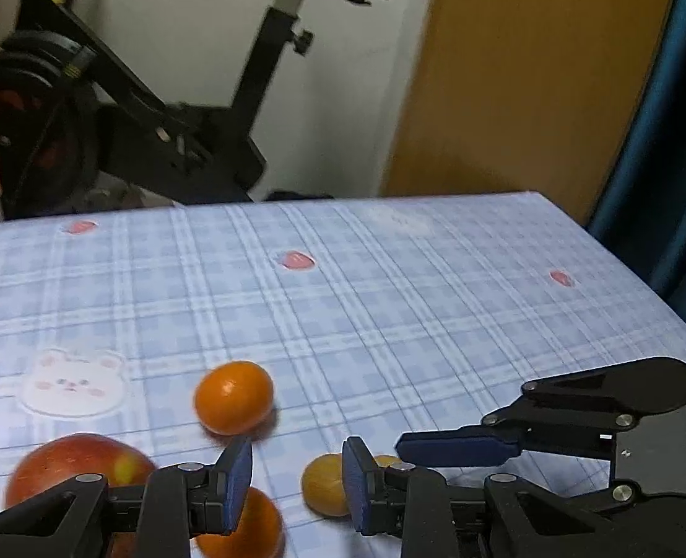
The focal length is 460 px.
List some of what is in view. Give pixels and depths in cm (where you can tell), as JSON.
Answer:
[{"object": "wooden panel", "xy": [538, 61], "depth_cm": 51.5}, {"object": "exercise bike", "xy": [155, 104], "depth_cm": 77.2}, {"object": "red apple", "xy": [80, 470]}, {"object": "mandarin", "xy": [241, 532]}]

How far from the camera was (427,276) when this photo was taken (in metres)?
0.368

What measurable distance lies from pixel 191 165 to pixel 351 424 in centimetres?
85.6

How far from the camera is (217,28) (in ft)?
3.432

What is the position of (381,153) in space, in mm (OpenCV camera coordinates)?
(110, -351, 1263)

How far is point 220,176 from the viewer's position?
0.980 m

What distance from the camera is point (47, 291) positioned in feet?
0.861

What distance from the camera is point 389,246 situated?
39.4cm

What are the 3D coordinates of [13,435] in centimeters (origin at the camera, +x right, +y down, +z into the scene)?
(-16.3, 7.4, 17.7)

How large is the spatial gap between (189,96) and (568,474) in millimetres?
1231

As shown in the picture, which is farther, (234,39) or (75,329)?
(234,39)

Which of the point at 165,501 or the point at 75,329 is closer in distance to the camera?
the point at 165,501

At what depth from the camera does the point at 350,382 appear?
261 millimetres

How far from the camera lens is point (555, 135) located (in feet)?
1.879

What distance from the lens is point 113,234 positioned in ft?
1.081

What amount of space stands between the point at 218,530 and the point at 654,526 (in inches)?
5.02

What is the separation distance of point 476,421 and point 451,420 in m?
0.017

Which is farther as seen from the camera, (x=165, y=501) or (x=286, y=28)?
(x=286, y=28)
